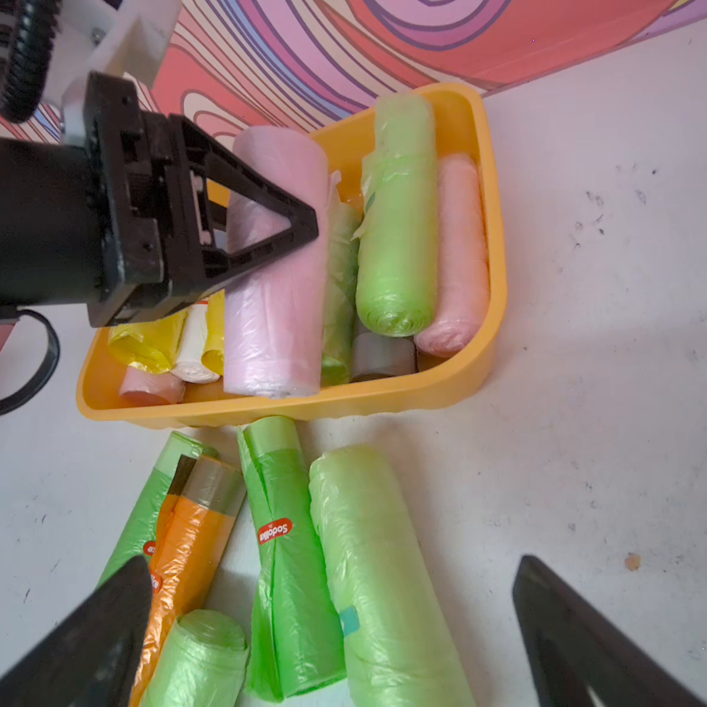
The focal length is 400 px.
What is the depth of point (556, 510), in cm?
21.5
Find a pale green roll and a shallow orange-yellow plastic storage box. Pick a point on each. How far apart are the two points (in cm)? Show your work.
Pale green roll: pixel (403, 658), depth: about 18.1 cm
Shallow orange-yellow plastic storage box: pixel (450, 381), depth: about 20.7 cm
Difference in the image plane: about 12.0 cm
Depth difference = 20.7 - 18.1 = 2.6 cm
Straight-line distance = sqrt(difference in the image plane^2 + depth difference^2) = sqrt(12.0^2 + 2.6^2) = 12.3 cm
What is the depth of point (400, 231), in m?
0.234
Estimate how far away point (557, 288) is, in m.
0.271
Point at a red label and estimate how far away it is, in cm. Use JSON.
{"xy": [277, 528], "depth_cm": 23.9}
